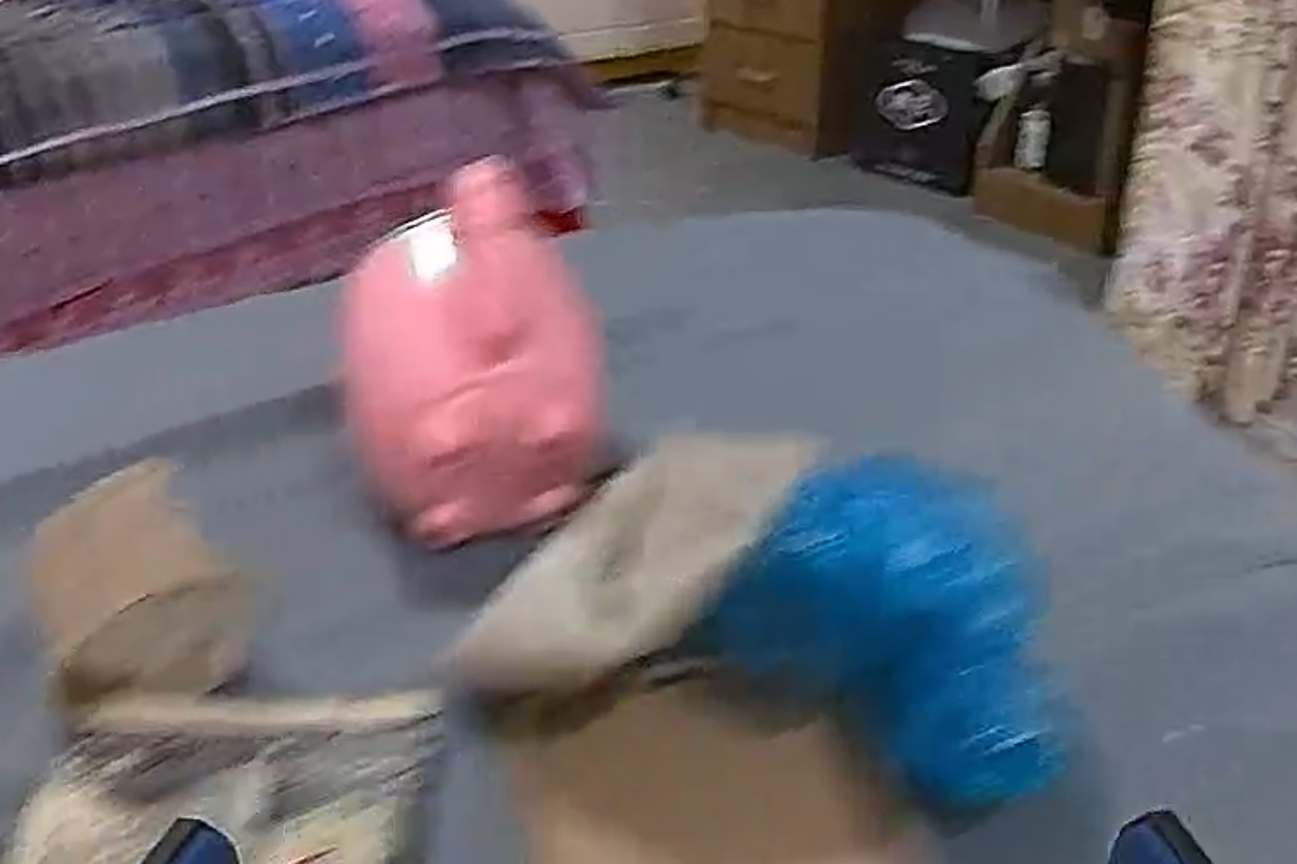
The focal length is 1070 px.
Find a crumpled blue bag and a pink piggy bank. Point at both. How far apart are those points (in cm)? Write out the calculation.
Crumpled blue bag: pixel (894, 627), depth: about 21.2 cm
Pink piggy bank: pixel (473, 404), depth: about 26.6 cm
Offset across the image: about 10.8 cm
Depth offset = 26.6 - 21.2 = 5.4 cm
Total distance = sqrt(offset across the image^2 + depth offset^2) = sqrt(10.8^2 + 5.4^2) = 12.1 cm
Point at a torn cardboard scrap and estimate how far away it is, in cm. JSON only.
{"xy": [138, 593], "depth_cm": 22.1}
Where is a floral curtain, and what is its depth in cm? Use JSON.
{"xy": [1289, 95], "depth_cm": 99.5}
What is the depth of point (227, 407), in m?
0.34
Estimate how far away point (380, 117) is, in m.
1.10
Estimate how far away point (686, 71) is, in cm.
296.8
